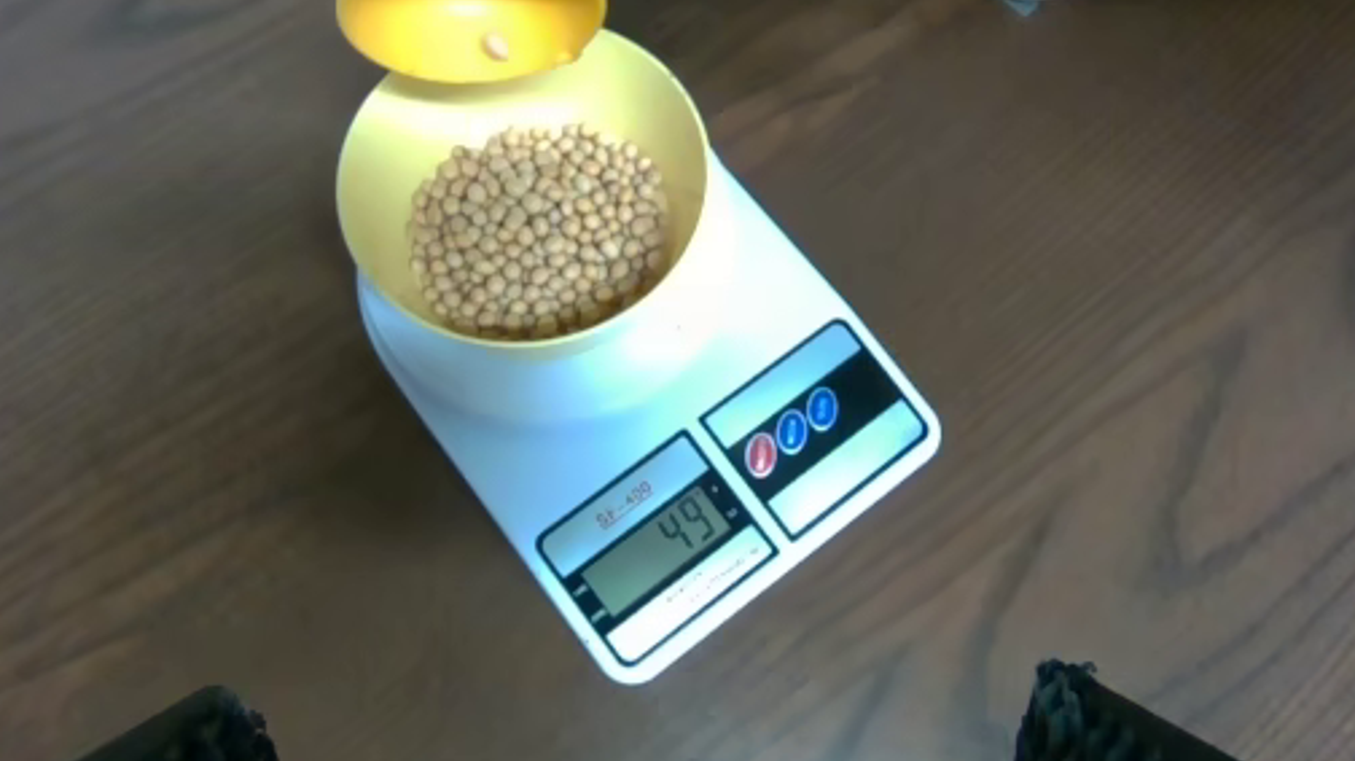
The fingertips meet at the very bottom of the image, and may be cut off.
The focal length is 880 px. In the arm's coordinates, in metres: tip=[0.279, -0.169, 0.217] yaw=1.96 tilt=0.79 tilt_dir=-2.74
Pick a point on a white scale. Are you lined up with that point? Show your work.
White scale: pixel (665, 490)
Spot straight below the gripper: (639, 730)
Error right in the image: about 0.008 m
Error up in the image: about 0.081 m
Image right, in the arm's axes = (cos(yaw), sin(yaw)) = (cos(1.96), sin(1.96)) = (-0.379, 0.925)
Image up, in the arm's axes = (-sin(yaw), cos(yaw)) = (-0.925, -0.379)
Move = error right * image right + error up * image up = 0.008 * (-0.379, 0.925) + 0.081 * (-0.925, -0.379) = (-0.078, -0.023) m
Target = tip + move = (0.279, -0.169) + (-0.078, -0.023) = (0.201, -0.192) m
Length of the move = sqrt((-0.078)^2 + (-0.023)^2) = 0.081 m
Lined up (within 0.02 m)? 0.081 >= 0.02, so no
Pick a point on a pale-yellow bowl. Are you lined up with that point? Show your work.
Pale-yellow bowl: pixel (617, 92)
Spot straight below the gripper: (639, 730)
Error right in the image: about -0.010 m
Error up in the image: about 0.213 m
Image right, in the arm's axes = (cos(yaw), sin(yaw)) = (cos(1.96), sin(1.96)) = (-0.379, 0.925)
Image up, in the arm's axes = (-sin(yaw), cos(yaw)) = (-0.925, -0.379)
Move = error right * image right + error up * image up = -0.010 * (-0.379, 0.925) + 0.213 * (-0.925, -0.379) = (-0.193, -0.090) m
Target = tip + move = (0.279, -0.169) + (-0.193, -0.090) = (0.086, -0.259) m
Length of the move = sqrt((-0.193)^2 + (-0.090)^2) = 0.213 m
Lined up (within 0.02 m)? 0.213 >= 0.02, so no
